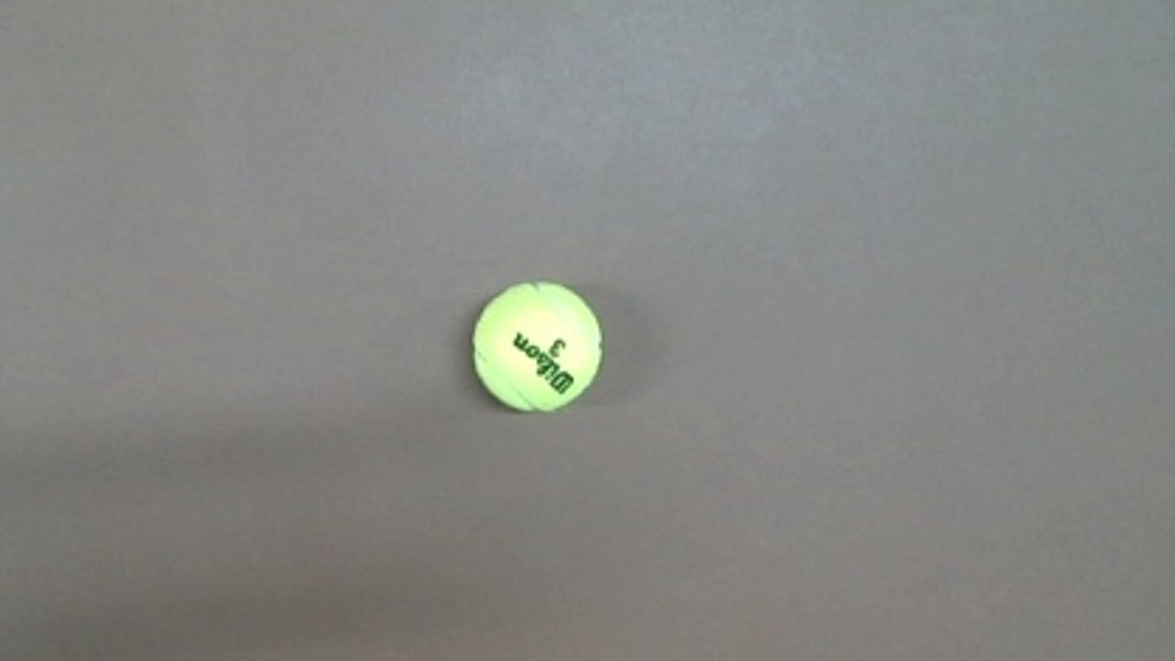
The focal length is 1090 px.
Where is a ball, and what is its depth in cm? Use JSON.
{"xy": [538, 338], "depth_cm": 56.0}
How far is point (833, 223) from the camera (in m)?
0.60
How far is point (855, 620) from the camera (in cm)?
65.5
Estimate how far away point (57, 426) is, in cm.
63.4
